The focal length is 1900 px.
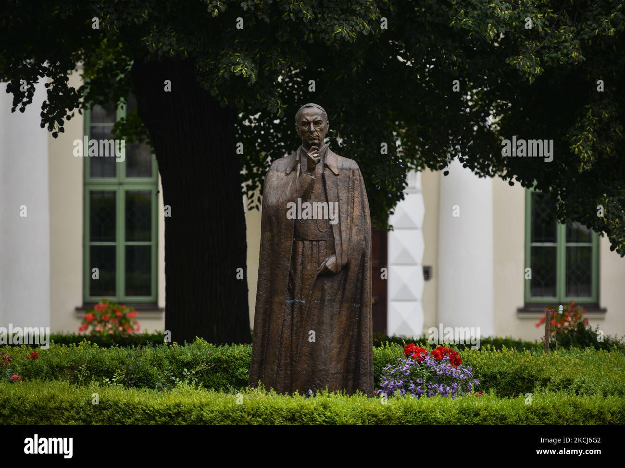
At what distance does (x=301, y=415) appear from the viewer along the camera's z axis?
15742 mm

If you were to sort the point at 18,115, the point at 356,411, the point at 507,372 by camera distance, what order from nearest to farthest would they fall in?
1. the point at 356,411
2. the point at 507,372
3. the point at 18,115

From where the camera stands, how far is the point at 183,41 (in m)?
21.6

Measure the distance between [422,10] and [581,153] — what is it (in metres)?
2.49

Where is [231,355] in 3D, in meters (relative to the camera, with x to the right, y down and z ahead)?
(-0.91, 1.36, 21.28)

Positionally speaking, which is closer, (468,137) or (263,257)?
(263,257)

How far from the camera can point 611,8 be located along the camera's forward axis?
2211 cm

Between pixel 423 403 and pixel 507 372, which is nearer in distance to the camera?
pixel 423 403

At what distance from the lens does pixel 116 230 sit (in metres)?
40.8

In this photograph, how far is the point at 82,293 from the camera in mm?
40406

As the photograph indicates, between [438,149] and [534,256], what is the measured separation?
16.5 metres

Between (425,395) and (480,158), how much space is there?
8348 mm

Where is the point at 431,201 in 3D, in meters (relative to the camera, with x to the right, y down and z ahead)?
(2.59, -0.70, 41.16)

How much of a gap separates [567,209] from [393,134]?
12.8ft

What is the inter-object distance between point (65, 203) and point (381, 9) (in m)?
19.1

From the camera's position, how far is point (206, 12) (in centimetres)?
2194

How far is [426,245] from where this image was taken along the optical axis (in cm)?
4119

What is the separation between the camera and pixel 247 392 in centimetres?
1691

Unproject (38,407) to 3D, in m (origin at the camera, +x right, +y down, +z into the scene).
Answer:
(-2.46, 1.55, 17.02)

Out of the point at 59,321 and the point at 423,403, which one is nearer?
the point at 423,403

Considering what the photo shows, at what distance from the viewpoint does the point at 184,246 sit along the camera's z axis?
24.9m

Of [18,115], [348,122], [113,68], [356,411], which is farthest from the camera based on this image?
[18,115]
